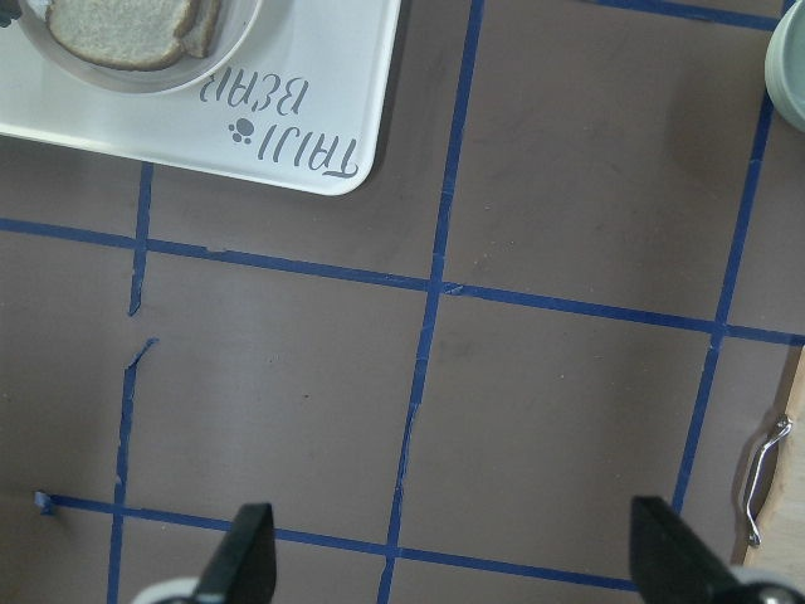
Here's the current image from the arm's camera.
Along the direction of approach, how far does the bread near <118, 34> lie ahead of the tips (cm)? About 28.5cm.
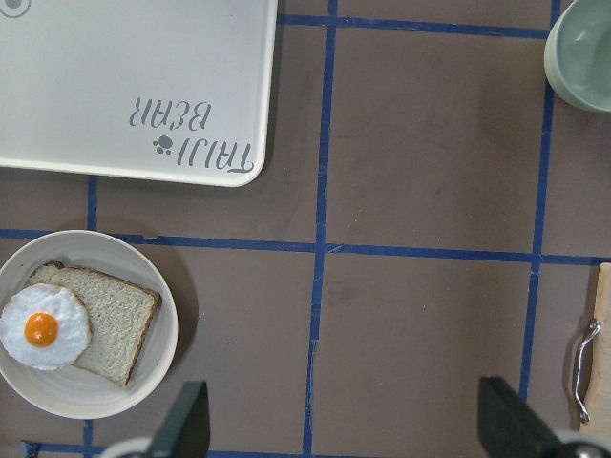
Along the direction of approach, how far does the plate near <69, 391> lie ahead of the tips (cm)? About 30.5cm.
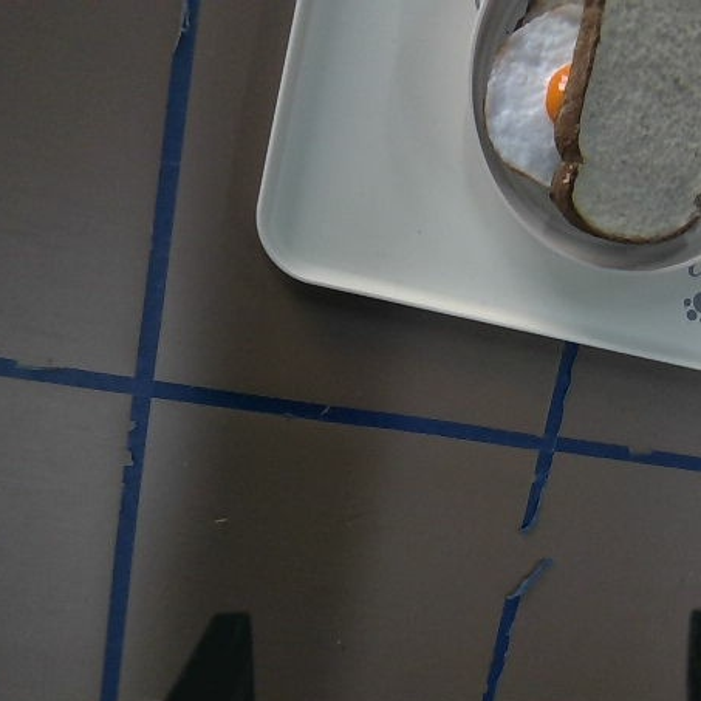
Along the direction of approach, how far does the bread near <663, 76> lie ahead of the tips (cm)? About 19.6cm.
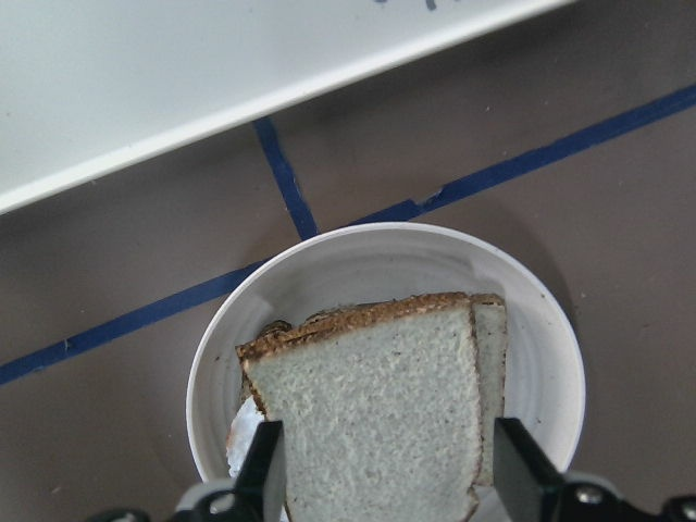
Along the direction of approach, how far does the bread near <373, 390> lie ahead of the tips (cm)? About 7.0cm.
